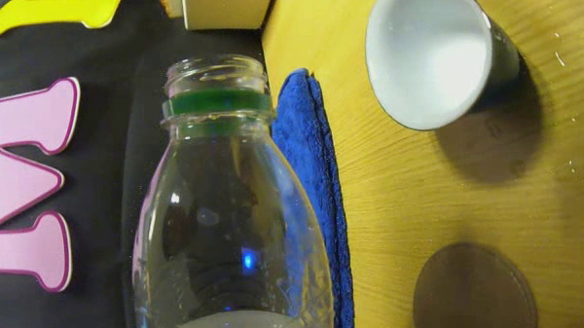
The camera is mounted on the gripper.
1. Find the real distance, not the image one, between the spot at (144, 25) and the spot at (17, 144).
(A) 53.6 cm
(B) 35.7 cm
B
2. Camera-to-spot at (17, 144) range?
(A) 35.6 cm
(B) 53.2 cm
A
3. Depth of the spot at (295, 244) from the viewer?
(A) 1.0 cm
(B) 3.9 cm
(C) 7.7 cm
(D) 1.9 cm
C
